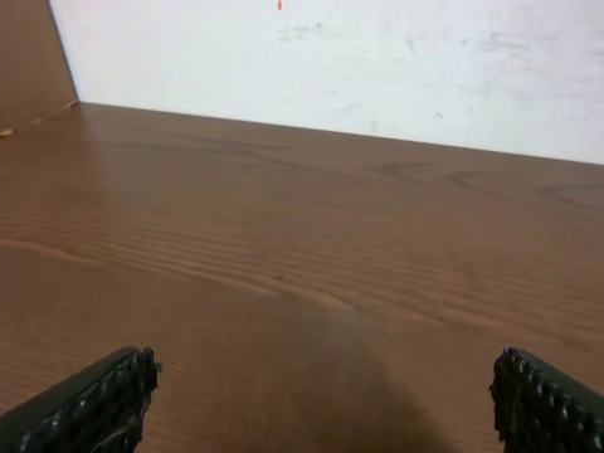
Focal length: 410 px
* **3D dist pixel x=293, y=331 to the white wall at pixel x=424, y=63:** 16 inches
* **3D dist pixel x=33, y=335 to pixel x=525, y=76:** 23 inches
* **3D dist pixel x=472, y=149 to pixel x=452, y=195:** 6 inches
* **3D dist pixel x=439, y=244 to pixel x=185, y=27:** 18 inches
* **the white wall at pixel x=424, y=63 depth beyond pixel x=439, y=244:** 5 inches
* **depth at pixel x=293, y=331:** 12 inches
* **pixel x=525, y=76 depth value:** 20 inches
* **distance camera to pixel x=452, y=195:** 19 inches
